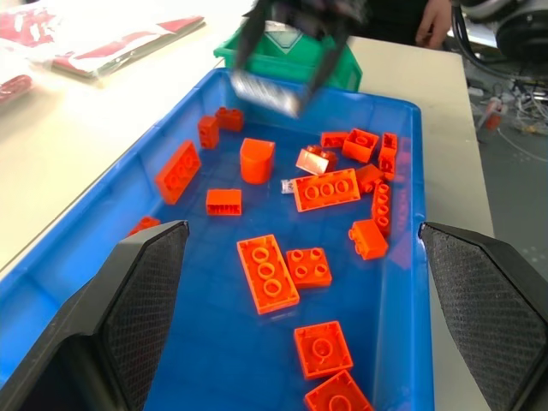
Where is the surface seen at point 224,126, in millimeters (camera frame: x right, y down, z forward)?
(-55, -92, 379)

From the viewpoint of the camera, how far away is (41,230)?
0.276 metres

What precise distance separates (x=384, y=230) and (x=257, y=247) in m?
0.104

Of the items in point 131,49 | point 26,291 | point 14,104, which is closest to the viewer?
point 26,291

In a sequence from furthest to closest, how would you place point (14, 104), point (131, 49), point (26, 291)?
point (131, 49) > point (14, 104) > point (26, 291)

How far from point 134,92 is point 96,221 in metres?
0.290

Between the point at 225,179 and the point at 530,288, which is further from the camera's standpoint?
the point at 225,179

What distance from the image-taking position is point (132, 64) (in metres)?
0.516

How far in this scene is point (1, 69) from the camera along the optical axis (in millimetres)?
399

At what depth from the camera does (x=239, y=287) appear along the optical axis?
250 millimetres

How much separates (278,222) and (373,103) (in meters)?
0.166

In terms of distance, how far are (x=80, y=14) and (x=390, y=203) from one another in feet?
2.152

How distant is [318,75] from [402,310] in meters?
0.181

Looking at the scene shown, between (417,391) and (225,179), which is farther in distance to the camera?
(225,179)

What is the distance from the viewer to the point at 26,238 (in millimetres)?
270

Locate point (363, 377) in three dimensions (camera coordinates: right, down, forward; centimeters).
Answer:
(5.6, 10.6, 20.9)

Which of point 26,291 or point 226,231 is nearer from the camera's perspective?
point 26,291

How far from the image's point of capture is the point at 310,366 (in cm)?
20.4

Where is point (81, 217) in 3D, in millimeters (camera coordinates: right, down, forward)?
(-125, 6, 219)

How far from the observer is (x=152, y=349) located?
0.240 ft

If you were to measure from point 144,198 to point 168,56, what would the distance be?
0.360 meters

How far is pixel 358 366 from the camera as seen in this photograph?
0.700 ft

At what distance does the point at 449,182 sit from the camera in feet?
1.134
